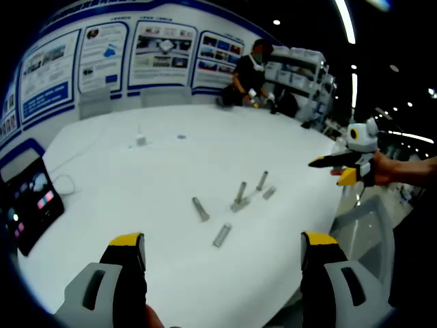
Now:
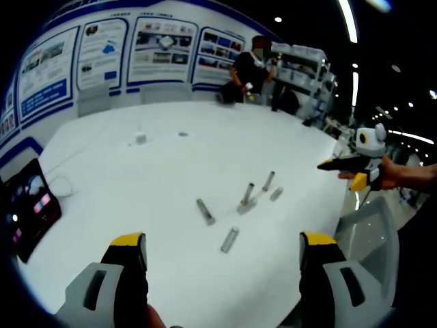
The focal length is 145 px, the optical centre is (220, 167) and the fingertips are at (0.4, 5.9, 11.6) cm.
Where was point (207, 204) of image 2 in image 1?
[202, 202]
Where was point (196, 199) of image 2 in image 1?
[192, 197]
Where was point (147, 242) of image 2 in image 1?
[146, 242]
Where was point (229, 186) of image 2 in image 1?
[224, 186]
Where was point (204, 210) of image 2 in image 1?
[199, 208]
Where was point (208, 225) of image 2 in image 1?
[202, 221]
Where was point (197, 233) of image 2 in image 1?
[191, 229]
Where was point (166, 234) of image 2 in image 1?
[162, 231]
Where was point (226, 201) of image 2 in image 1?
[220, 200]
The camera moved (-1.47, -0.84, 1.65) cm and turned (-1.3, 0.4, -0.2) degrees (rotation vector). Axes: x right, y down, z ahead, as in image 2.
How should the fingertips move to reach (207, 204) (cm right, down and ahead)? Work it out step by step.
In image 1: (202, 202)
Lens distortion: small
Without the rotation = (202, 202) rotated by (1.3, -0.4, 0.2) degrees = (201, 199)
Disparity in x = 201 - 207 = -6 px, too small to triangulate
Depth by eye: about 29.6 cm
Right of the camera: about -2.8 cm
Down from the camera: about 7.8 cm
From the fingertips = (right, down, depth) - fingertips = (-2.8, 7.8, 29.6) - (0.4, 5.9, 11.6) = (-3.2, 1.9, 18.0) cm
If I closed now, would that point be between the fingertips? no
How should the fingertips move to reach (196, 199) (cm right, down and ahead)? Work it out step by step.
In image 1: (192, 197)
Lens distortion: small
Without the rotation = (192, 197) rotated by (1.3, -0.4, 0.2) degrees = (191, 194)
Disparity in x = 191 - 196 = -5 px, too small to triangulate
Depth by eye: about 30.2 cm
Right of the camera: about -5.1 cm
Down from the camera: about 6.8 cm
From the fingertips = (right, down, depth) - fingertips = (-5.1, 6.8, 30.2) - (0.4, 5.9, 11.6) = (-5.5, 0.9, 18.6) cm
If I closed now, would that point be between the fingertips? no
